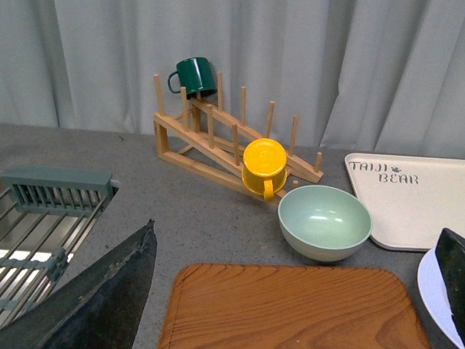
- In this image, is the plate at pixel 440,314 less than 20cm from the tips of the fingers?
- no
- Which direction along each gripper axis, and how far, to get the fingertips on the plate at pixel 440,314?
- Move the gripper 19.8cm right, 26.8cm down and 17.7cm forward.
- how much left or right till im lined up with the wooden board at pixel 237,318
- Just about 3.9cm left.
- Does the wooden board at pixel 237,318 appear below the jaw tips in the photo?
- Yes.
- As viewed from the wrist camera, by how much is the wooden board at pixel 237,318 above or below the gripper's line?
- Just 27.4cm down.
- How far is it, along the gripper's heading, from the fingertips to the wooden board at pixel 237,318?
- It's 17.8cm.
